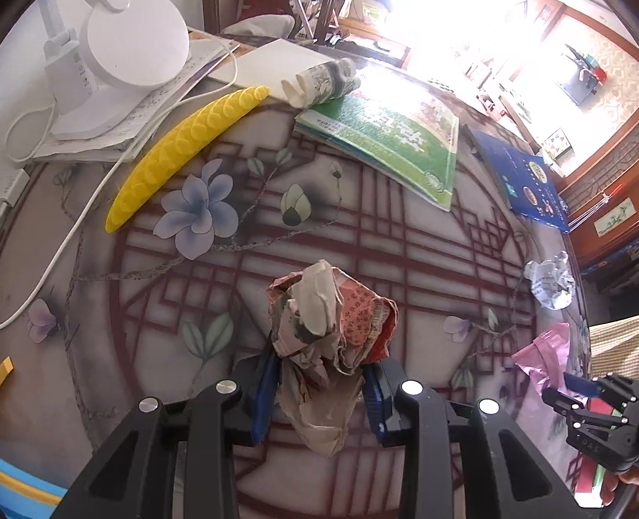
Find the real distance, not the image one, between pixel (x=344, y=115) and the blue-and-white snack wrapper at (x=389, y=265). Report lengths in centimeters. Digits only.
blue-and-white snack wrapper not visible
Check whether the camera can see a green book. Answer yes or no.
yes
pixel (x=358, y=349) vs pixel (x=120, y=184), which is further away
pixel (x=120, y=184)
